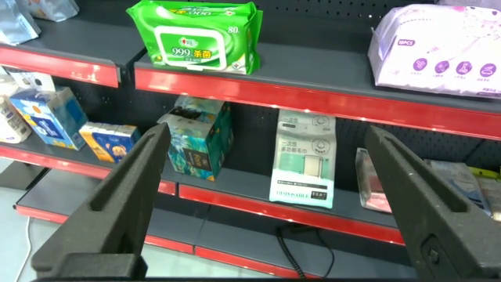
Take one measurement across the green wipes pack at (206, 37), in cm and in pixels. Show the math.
Actual size ≈ 19.1 cm
Edges: (140, 35), (257, 39)
Size in the image = √((257 − 140)² + (39 − 35)²) = 117 px
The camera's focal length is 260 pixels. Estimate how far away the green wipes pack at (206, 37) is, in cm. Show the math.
Depth = focal length × actual size / size in the image = 260 × 19.1 / 117 = 42.4 cm
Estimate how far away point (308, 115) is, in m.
0.772
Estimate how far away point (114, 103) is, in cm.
89.5
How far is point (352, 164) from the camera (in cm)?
80.9
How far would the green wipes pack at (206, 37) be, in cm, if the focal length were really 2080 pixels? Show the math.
Depth = focal length × actual size / size in the image = 2080 × 19.1 / 117 = 339.6 cm
